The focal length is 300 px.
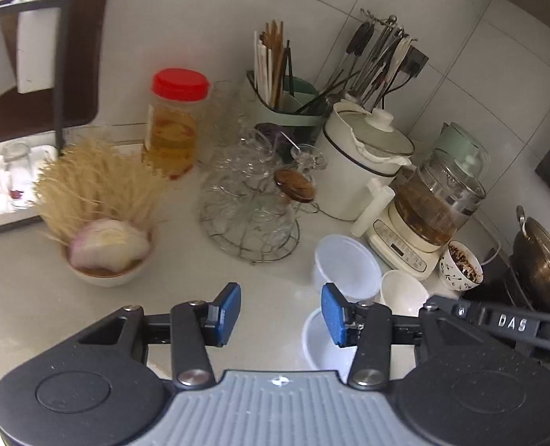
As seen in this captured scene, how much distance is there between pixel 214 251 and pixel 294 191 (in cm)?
14.9

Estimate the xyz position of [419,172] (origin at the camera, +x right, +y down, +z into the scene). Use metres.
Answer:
(0.284, -0.100, 0.530)

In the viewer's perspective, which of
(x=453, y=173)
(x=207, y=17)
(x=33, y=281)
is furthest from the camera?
(x=453, y=173)

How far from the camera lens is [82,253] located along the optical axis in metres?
0.239

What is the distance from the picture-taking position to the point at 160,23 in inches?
13.93

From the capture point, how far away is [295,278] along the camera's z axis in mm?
440

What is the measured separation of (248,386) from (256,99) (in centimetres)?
49.6

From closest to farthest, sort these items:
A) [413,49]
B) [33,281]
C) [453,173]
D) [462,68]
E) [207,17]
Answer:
[33,281] < [207,17] < [453,173] < [413,49] < [462,68]

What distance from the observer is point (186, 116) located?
1.392ft

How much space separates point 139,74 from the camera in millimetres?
401

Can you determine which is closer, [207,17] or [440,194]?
[207,17]

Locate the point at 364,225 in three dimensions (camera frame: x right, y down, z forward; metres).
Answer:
(0.160, 0.005, 0.517)

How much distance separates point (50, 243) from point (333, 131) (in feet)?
1.584

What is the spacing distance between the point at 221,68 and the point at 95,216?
351mm

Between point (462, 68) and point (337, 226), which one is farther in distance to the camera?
point (462, 68)

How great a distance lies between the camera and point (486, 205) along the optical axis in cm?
89.2

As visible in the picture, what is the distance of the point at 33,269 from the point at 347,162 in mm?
507

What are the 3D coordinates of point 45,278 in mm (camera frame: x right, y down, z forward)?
(-283, 69, 278)

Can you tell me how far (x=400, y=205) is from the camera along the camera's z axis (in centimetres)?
56.6

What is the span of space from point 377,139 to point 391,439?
49.6cm

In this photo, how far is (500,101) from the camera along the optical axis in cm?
75.6

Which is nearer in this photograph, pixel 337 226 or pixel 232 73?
pixel 232 73

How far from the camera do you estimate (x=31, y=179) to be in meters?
0.314
